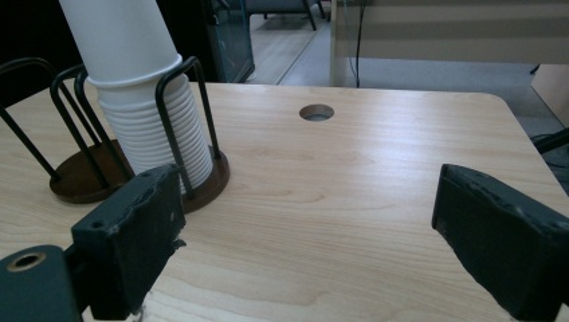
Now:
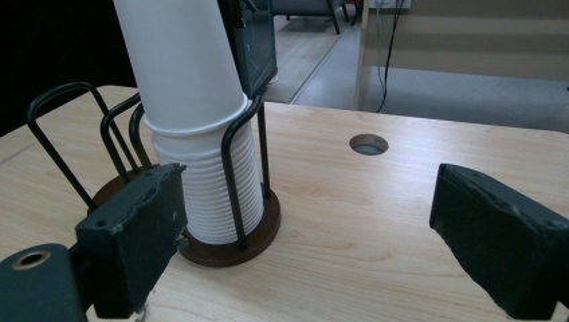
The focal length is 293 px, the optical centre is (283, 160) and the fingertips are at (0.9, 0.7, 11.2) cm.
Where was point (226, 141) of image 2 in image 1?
[158, 91]
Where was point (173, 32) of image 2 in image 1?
out of view
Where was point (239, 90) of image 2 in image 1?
[172, 49]
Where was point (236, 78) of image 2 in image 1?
[168, 38]
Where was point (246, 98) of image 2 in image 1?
[180, 57]
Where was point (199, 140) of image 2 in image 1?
[135, 91]
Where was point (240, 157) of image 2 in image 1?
[178, 110]
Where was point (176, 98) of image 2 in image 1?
[110, 52]
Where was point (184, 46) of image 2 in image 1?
[112, 4]
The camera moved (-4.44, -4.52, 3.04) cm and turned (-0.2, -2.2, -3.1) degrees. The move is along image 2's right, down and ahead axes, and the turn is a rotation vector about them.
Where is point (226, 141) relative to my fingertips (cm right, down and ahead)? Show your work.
Match in image 1: (158, 91)
Lens distortion: small
Corrected for the turn = (158, 91) rotated by (0.2, 2.2, 3.1) degrees = (175, 85)
Disparity in y = 85 - 141 = -56 px
Pixels from centre = 85 - 160 = -75 px
Depth = (focal length × move down - pixels from centre × move ahead) / disparity = (293 × (-4.52) - (-75) × 3.04) / (-56) = (-1324.36 - (-228)) / (-56) = -1096.36 / (-56) = 19.6 cm
Right of the camera = (x - centre x) × depth / focal length = (226 - 283) × 19.6 / 293 = -3.8 cm
Down from the camera = (y - centre y) × depth / focal length = (141 - 160) × 19.6 / 293 = -1.3 cm
Offset = (right, down, depth) - fingertips = (-3.8, -1.3, 19.6) - (0.9, 0.7, 11.2) = (-4.7, -2.0, 8.4) cm
Between the fingers? no
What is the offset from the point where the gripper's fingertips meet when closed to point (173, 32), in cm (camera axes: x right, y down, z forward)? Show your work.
Match in image 1: out of view, so can't triangulate
Depth ≈ 15.9 cm
Right of the camera = (x - centre x) × depth / focal length = (173 - 283) × 15.9 / 293 = -6.0 cm
Down from the camera = (y - centre y) × depth / focal length = (32 - 160) × 15.9 / 293 = -6.9 cm
Offset = (right, down, depth) - fingertips = (-6.0, -6.9, 15.9) - (0.9, 0.7, 11.2) = (-6.9, -7.6, 4.7) cm
Between the fingers? no
